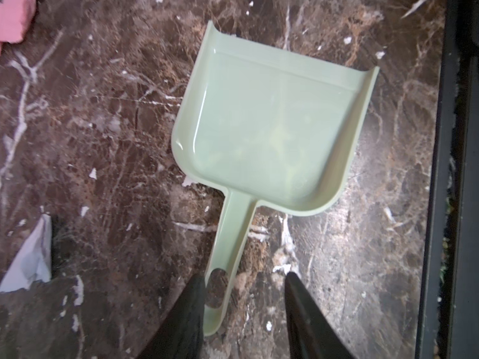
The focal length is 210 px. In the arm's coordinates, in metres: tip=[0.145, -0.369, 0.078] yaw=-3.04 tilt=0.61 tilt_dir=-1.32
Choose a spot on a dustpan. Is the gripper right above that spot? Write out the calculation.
Dustpan: pixel (274, 120)
Where the gripper would land: (249, 248)
Error right in the picture ≈ 0.020 m
Error up in the picture ≈ 0.089 m
Picture right, in the arm's axes = (cos(yaw), sin(yaw)) = (cos(-3.04), sin(-3.04)) = (-0.995, -0.101)
Picture up, in the arm's axes = (-sin(yaw), cos(yaw)) = (0.101, -0.995)
Move = error right * picture right + error up * picture up = 0.020 * (-0.995, -0.101) + 0.089 * (0.101, -0.995) = (-0.011, -0.091) m
New position = tip + move = (0.145, -0.369) + (-0.011, -0.091) = (0.134, -0.460) m
Length of the move = sqrt((-0.011)^2 + (-0.091)^2) = 0.092 m
Lined up (within 0.02 m)? 0.092 >= 0.02, so no
